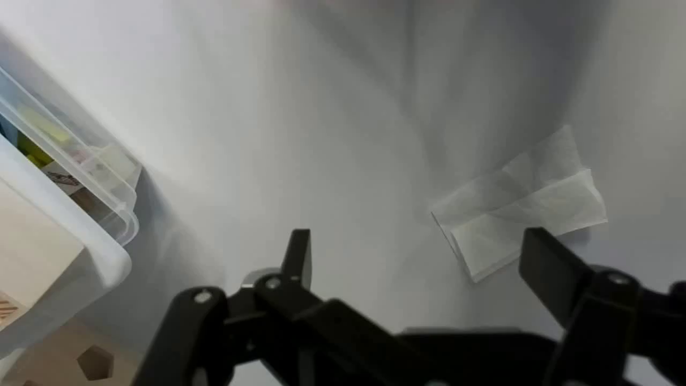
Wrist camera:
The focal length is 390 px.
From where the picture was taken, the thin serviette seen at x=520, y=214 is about 45.9 cm away.
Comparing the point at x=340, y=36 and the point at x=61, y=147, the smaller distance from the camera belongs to the point at x=61, y=147.
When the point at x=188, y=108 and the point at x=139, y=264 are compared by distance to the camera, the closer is the point at x=188, y=108.
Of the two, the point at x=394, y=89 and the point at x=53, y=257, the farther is the point at x=394, y=89.
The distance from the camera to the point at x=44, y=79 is 33.2 cm.
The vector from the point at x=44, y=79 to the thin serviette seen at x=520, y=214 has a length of 49.0 cm.
